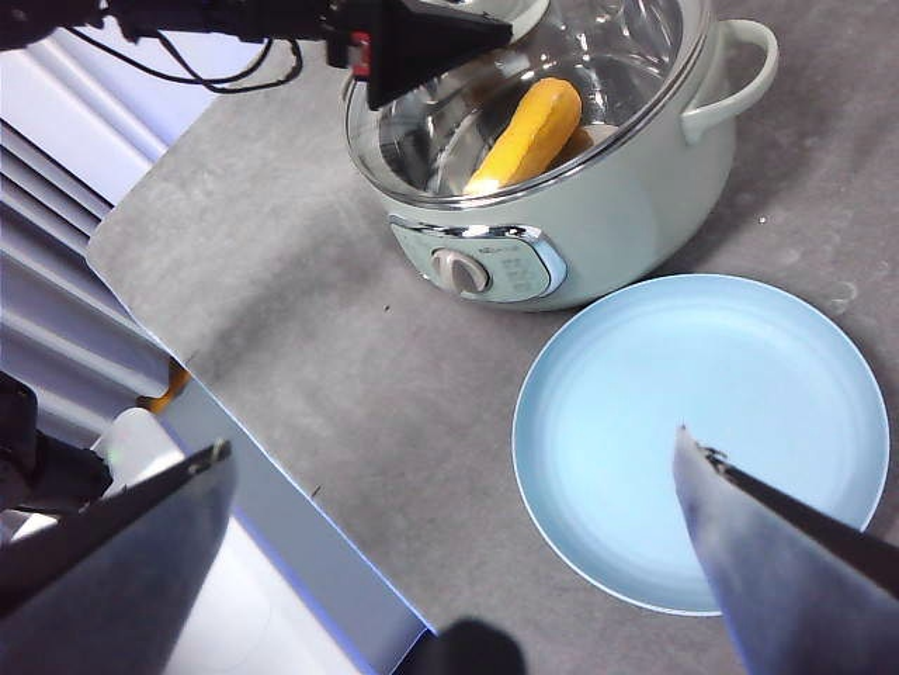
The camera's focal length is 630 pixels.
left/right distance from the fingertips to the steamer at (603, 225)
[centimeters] Just about 8.3 cm right.
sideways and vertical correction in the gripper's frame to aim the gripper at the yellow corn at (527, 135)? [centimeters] It's 4.7 cm right and 4.3 cm up in the gripper's frame.
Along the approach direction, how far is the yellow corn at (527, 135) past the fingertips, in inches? 13.5 in.
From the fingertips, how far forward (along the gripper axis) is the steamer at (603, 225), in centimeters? 25.0 cm.
